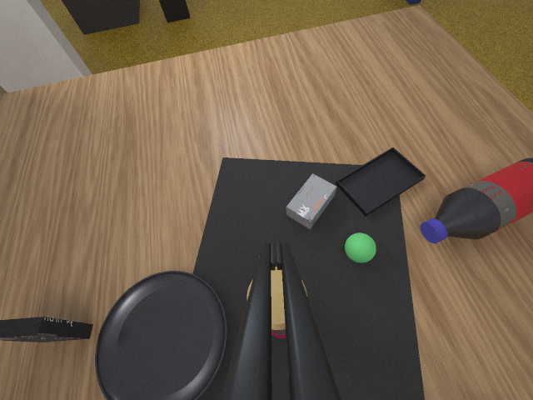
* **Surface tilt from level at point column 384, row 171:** 0 deg
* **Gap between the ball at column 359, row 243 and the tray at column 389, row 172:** 40 millimeters
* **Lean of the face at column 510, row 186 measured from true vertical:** 86 deg
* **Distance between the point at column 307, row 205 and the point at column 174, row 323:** 239 millimeters
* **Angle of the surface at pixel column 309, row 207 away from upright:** 90 deg
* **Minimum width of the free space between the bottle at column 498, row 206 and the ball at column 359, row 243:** 66 millimeters
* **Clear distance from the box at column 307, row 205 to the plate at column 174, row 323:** 151 millimeters
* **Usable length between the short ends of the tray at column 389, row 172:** 114 millimeters
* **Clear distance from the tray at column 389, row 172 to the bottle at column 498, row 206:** 48 millimeters
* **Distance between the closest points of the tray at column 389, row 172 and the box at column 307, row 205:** 15 millimeters
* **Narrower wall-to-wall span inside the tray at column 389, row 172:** 66 millimeters
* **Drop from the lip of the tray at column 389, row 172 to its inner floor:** 8 millimeters
